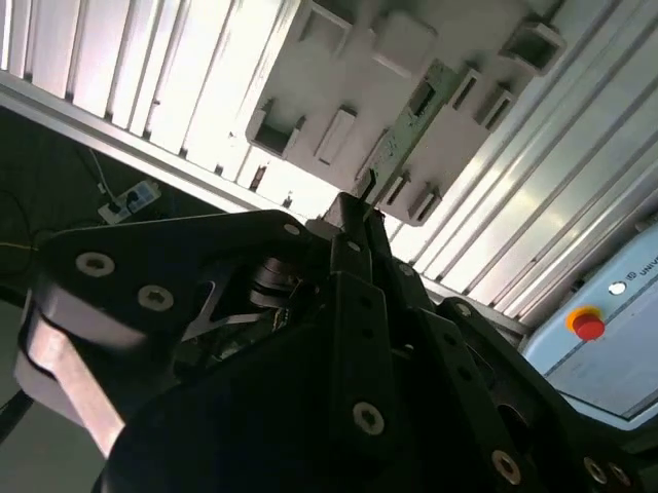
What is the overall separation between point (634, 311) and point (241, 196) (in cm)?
45.3

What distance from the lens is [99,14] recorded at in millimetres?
358

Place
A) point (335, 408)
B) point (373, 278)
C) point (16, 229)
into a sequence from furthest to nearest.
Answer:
point (16, 229) → point (373, 278) → point (335, 408)

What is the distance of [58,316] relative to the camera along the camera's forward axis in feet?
0.221

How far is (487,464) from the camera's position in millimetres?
63

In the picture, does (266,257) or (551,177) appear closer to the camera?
(266,257)

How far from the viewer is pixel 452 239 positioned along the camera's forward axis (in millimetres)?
455

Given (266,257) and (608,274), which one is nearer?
(266,257)

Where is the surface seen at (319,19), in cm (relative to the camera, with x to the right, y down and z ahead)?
(-0.7, -19.0, 34.1)

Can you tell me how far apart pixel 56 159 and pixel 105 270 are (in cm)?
153.4

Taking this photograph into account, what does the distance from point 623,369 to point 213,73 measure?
0.579 metres

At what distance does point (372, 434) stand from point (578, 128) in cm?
42.1

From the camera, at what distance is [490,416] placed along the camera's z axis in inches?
2.93

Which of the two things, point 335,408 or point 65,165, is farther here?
point 65,165

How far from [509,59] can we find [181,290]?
345 millimetres

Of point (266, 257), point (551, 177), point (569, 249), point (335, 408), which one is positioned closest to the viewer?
point (335, 408)

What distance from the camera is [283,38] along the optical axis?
0.359m

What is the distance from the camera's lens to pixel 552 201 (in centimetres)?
42.4

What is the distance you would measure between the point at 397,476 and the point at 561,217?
1.457 ft

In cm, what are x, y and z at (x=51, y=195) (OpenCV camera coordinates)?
(-94.6, -16.7, 138.4)

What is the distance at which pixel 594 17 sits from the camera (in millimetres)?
336

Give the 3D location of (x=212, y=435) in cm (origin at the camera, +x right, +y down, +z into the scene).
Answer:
(-1.6, 2.7, 5.8)

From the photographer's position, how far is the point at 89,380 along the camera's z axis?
6.5 centimetres
